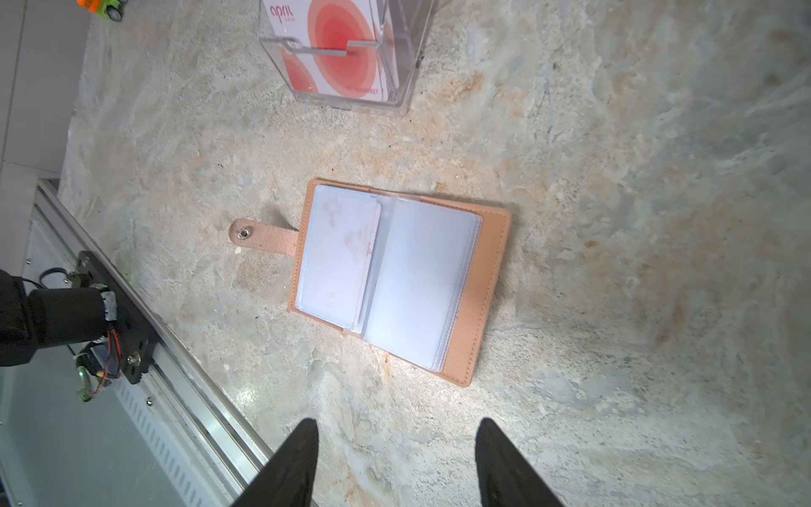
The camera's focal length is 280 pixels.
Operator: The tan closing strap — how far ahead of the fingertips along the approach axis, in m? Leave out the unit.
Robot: 0.164
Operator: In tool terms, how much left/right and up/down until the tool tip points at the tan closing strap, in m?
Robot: left by 0.119, up by 0.005
